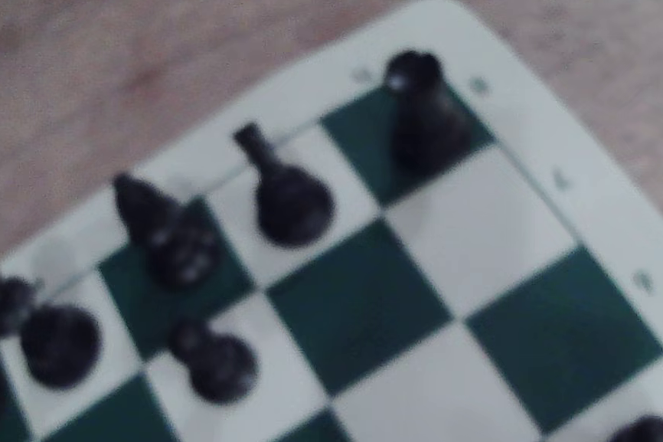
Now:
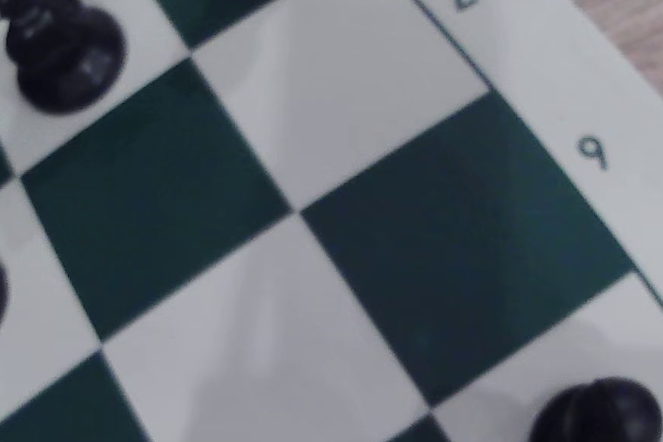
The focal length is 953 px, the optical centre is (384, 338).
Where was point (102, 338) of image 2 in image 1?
[331, 397]
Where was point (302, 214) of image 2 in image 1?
[463, 321]
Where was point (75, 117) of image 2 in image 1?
[301, 251]
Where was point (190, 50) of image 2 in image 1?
[382, 211]
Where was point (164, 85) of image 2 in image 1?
[366, 234]
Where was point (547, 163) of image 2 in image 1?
[614, 289]
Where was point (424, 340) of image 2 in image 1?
[540, 399]
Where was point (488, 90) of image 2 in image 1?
[577, 243]
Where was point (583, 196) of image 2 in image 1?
[636, 310]
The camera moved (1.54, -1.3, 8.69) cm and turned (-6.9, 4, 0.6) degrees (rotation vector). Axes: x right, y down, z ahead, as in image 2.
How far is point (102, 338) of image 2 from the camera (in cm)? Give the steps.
In image 1: (331, 397)
Lens distortion: too large to triangulate
Estimated depth ~ 14.5 cm
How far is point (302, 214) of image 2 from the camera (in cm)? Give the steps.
In image 1: (463, 321)
Lens distortion: small
With the camera's turn undone = (463, 321) rotated by (6.9, -4, -0.6) degrees = (396, 205)
Parallax in x = 396 - 302 = 94 px
Pixels from centre = 396 - 384 = 12 px
Depth = (focal length * move right - pixels from centre * move ahead) / parallax = (953 * 1.54 - 12 * 8.69) / 94 = (1467.62 - 104.28) / 94 = 1363.34 / 94 = 14.5 cm
